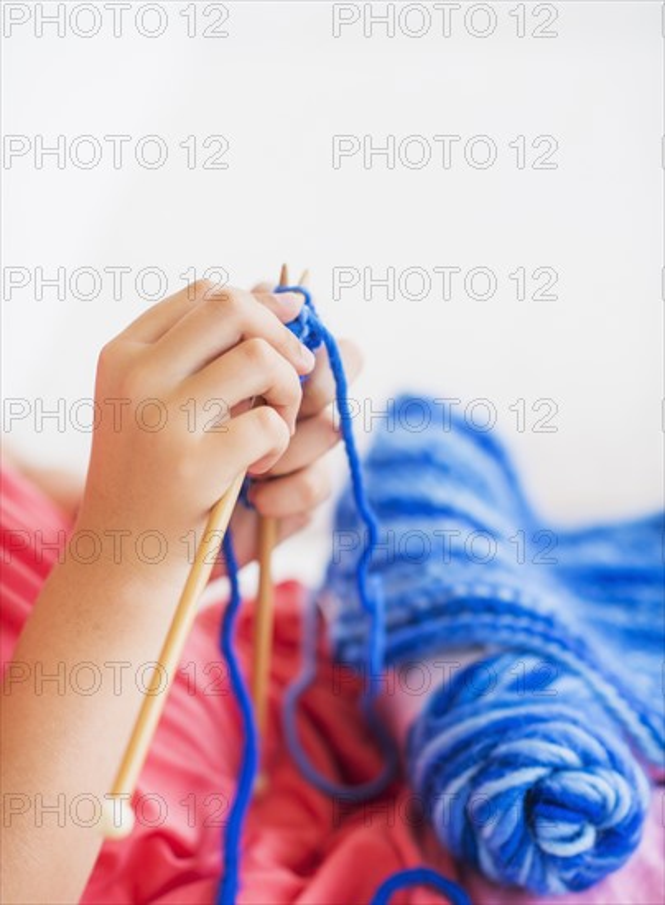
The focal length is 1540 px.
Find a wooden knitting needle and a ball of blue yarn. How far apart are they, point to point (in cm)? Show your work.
Wooden knitting needle: pixel (267, 606), depth: about 70.6 cm
Ball of blue yarn: pixel (527, 775), depth: about 61.2 cm
Offset in the image plane: about 12.2 cm
Depth offset = 70.6 - 61.2 = 9.4 cm
Total distance = sqrt(offset in the image plane^2 + depth offset^2) = sqrt(12.2^2 + 9.4^2) = 15.4 cm
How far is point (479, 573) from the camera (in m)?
0.713
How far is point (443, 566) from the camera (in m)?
0.723
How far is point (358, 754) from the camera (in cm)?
74.7
